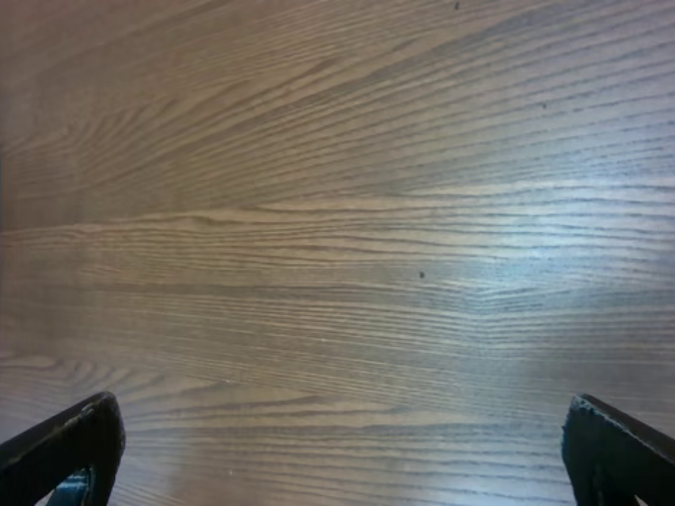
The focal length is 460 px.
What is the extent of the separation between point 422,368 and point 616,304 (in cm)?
13.6

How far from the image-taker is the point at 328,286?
14.88 inches

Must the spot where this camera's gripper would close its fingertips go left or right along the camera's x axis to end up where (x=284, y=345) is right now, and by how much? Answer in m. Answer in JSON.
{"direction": "left", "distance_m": 0.046}

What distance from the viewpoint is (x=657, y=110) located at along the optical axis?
0.28 meters

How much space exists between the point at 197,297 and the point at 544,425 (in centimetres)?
31.8

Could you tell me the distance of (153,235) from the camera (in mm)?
477

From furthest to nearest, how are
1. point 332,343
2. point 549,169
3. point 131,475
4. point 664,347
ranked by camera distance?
point 131,475
point 332,343
point 549,169
point 664,347

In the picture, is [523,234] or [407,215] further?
[407,215]

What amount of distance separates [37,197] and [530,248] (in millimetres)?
588

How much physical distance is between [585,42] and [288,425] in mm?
364

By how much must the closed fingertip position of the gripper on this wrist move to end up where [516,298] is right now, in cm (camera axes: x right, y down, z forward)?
(12.2, -0.3, 21.4)

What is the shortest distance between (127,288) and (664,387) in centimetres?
48.1

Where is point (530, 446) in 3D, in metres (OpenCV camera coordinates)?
(0.129, 0.129, 0.301)

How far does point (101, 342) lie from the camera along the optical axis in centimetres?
51.0

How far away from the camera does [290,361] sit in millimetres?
393

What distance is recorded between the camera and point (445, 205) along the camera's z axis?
13.16 inches

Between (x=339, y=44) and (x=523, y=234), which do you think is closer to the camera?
(x=523, y=234)

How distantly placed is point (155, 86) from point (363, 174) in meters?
0.27

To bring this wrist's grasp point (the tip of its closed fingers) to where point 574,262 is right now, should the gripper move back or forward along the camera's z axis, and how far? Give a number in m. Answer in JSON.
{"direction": "forward", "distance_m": 0.198}

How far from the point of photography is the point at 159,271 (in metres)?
0.47

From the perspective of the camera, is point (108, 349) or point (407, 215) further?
point (108, 349)

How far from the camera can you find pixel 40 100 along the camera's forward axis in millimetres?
587

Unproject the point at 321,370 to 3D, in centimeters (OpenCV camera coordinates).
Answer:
(-1.3, 9.7, 37.8)

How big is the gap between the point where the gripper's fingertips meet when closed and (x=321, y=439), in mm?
305

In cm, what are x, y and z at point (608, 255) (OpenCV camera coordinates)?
(17.1, 0.1, 28.4)

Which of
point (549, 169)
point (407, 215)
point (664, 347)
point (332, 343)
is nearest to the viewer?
point (664, 347)

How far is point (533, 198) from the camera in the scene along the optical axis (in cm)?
30.6
